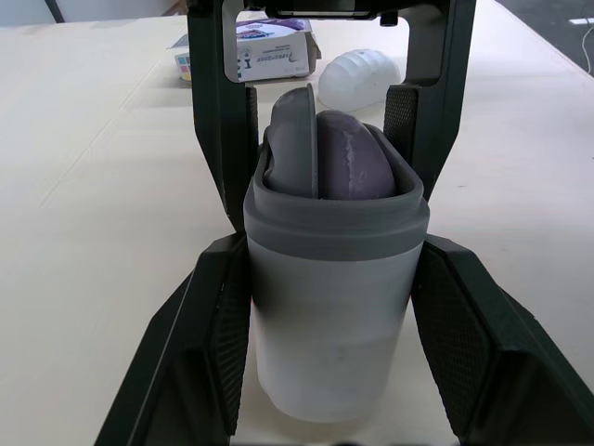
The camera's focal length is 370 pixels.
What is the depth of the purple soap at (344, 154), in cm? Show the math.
Real span ≈ 1.5 cm
Opposite edges: (318, 155), (383, 154)
Span in pixels = √((383 − 318)² + (155 − 154)²) = 65 px
Depth = focal length × real span ÷ span in pixels = 370 × 1.5 ÷ 65 = 8.5 cm
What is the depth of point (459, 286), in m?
0.069
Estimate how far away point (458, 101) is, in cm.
9.8
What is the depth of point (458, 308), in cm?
6.8
